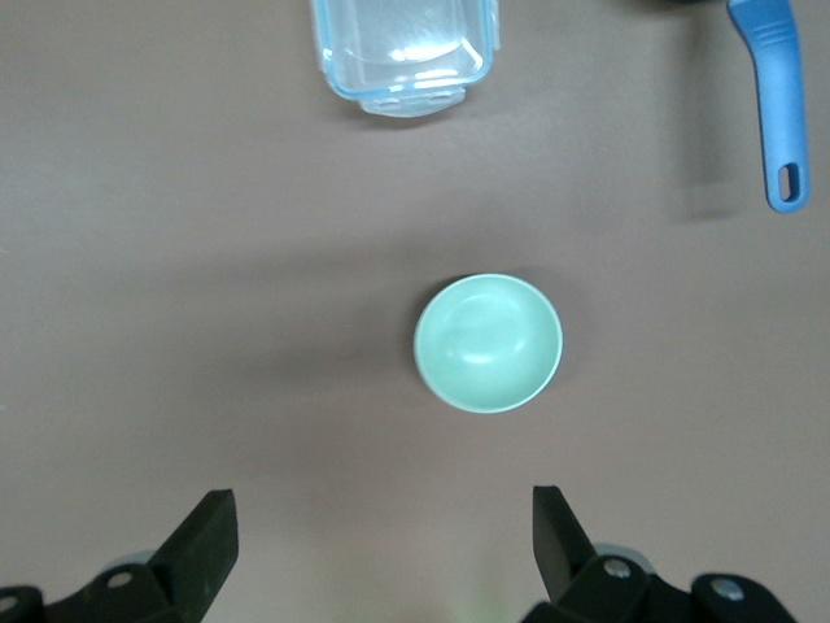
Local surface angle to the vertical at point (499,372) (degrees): 65 degrees
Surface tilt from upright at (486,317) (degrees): 89 degrees
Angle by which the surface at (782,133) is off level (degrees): 12 degrees
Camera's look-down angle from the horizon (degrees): 75 degrees
